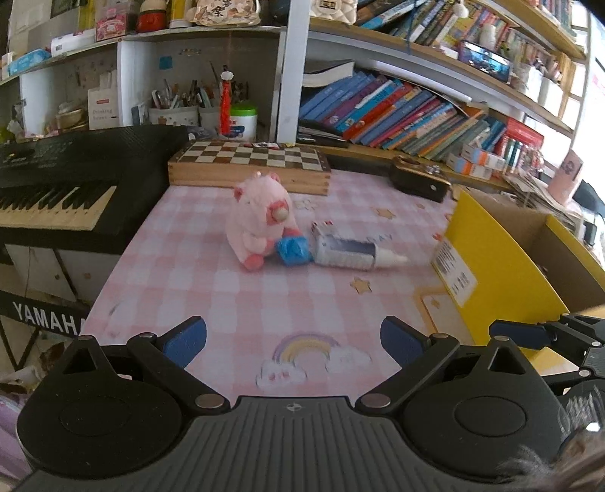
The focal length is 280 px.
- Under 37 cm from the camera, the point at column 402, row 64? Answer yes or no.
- No.
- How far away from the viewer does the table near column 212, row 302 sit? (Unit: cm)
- It's about 27.3 cm away.
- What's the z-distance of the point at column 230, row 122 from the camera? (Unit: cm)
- About 58.7 cm from the camera.
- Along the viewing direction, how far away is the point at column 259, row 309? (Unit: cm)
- The camera is 27.4 cm from the point at column 259, row 309.
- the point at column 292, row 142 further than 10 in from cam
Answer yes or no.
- Yes.
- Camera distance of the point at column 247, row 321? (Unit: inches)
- 10.3 in from the camera.
